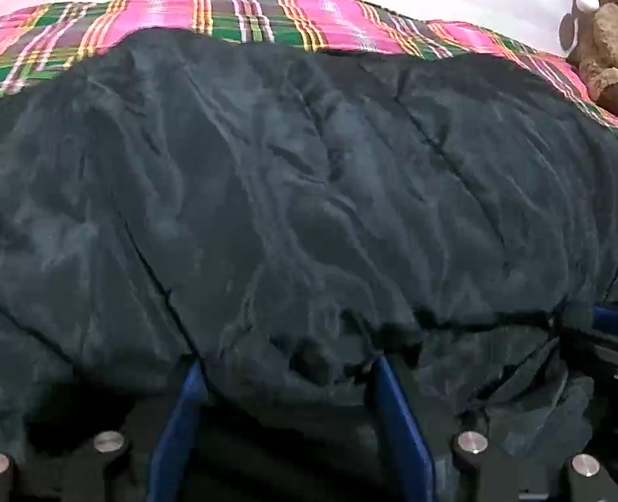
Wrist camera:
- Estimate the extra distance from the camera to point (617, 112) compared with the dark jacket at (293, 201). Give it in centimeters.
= 45.5
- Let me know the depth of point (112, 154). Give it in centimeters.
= 12.6
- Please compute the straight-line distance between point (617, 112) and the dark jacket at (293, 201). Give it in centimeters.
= 80.5
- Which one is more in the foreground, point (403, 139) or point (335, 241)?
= point (335, 241)
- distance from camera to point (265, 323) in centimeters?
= 11.5
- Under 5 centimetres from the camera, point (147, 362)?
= No.
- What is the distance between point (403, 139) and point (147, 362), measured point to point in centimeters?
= 12.6
